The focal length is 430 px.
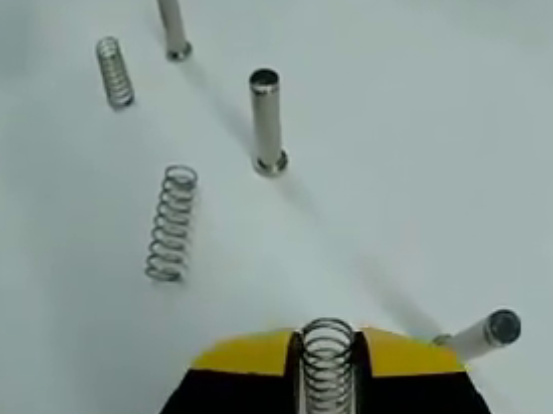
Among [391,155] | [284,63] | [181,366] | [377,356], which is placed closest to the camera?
[377,356]

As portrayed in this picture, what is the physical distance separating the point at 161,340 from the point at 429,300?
113 mm

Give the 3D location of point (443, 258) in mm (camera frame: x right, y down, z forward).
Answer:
(74, 25, 181)

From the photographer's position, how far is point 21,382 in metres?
0.158

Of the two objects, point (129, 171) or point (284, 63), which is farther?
point (284, 63)

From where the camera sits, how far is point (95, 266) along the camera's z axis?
18.5 centimetres

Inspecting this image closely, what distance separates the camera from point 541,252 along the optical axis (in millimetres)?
178

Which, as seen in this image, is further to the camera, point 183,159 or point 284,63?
point 284,63

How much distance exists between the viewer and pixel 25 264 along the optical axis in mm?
185

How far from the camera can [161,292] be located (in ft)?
0.588

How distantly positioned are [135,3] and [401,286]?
262mm

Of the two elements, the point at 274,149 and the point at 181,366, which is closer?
the point at 181,366

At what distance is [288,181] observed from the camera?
0.203m

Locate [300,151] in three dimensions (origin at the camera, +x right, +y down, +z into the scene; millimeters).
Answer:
(12, -27, 211)

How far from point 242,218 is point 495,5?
0.252 metres

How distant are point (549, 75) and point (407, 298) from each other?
0.615ft

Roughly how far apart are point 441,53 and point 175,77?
6.51 inches

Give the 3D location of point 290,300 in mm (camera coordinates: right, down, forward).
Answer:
(5, 39, 176)

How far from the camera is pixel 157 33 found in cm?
25.9

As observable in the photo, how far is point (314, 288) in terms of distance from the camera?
0.178 meters

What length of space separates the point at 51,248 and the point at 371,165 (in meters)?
0.163

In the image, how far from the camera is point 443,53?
0.795 ft

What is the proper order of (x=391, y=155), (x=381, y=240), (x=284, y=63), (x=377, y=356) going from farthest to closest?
(x=284, y=63), (x=391, y=155), (x=381, y=240), (x=377, y=356)
